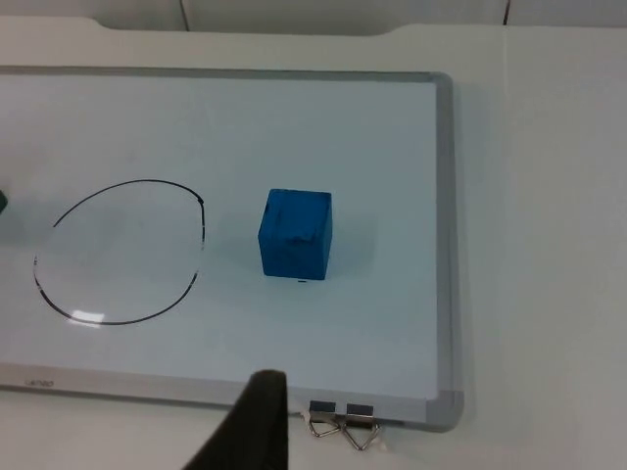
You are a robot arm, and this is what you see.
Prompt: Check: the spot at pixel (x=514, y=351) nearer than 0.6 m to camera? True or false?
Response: true

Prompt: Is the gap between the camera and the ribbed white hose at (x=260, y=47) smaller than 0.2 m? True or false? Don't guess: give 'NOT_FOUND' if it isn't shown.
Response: NOT_FOUND

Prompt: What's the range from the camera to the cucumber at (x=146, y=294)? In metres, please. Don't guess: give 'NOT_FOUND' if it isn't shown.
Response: NOT_FOUND

